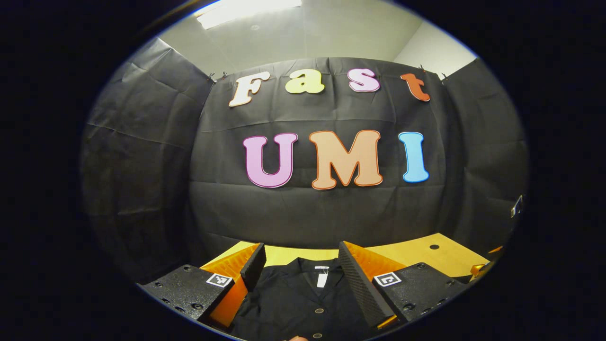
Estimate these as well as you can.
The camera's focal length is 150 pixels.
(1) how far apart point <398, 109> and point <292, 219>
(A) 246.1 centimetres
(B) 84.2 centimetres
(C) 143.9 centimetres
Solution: B
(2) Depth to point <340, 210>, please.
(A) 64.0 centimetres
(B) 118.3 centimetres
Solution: A
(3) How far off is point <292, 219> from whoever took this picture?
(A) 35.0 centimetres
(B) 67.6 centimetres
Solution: B
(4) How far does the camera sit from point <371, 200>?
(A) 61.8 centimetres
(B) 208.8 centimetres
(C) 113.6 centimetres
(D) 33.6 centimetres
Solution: A
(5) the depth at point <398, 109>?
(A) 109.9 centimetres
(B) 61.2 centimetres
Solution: B
